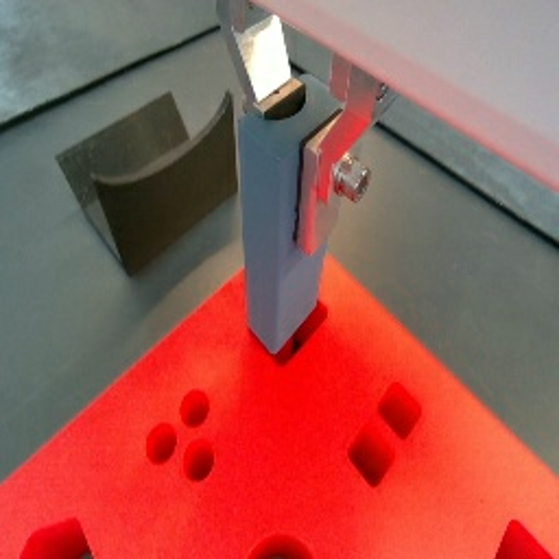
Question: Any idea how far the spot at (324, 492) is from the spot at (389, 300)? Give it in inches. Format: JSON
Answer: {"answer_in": 5.8}

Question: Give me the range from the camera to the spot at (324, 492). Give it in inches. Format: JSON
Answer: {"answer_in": 6.1}

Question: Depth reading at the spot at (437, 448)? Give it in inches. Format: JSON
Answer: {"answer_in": 6.5}

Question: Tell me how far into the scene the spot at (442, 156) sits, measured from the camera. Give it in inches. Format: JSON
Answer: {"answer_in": 13.6}

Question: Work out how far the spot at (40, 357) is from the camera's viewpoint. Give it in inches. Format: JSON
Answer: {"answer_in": 9.5}

